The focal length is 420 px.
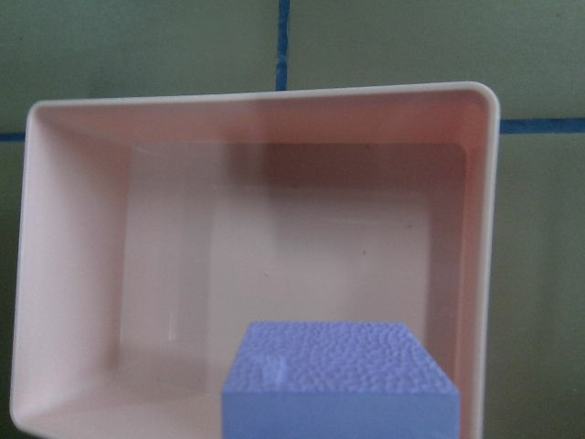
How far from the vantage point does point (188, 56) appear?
39.2 centimetres

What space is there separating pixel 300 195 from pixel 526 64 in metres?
0.187

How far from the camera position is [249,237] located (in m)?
0.361

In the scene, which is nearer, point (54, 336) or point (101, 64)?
point (54, 336)

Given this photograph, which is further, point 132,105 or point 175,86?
point 175,86

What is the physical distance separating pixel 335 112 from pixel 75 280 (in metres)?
0.264

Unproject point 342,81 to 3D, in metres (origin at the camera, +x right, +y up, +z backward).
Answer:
(0.039, 0.109, -0.339)

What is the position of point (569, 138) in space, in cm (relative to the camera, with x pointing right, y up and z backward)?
(18.5, 5.4, -28.4)

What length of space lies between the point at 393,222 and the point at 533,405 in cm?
15.6

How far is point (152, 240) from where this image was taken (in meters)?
0.397

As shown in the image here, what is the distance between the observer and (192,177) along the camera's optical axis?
383 millimetres

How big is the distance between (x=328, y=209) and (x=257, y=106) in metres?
0.110

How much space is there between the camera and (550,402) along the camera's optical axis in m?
0.284

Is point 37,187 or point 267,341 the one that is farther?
point 37,187

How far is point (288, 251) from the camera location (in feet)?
1.144

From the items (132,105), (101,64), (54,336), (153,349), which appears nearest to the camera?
(132,105)

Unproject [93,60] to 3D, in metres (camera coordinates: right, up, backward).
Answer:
(-0.205, 0.161, -0.433)

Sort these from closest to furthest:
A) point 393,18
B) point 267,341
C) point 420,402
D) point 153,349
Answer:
point 420,402 < point 267,341 < point 393,18 < point 153,349

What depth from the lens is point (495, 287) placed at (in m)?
0.297

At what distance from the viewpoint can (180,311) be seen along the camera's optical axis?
384mm

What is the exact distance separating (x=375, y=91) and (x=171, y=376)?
30.9 cm

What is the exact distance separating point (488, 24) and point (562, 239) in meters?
0.160

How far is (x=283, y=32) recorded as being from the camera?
0.359 meters
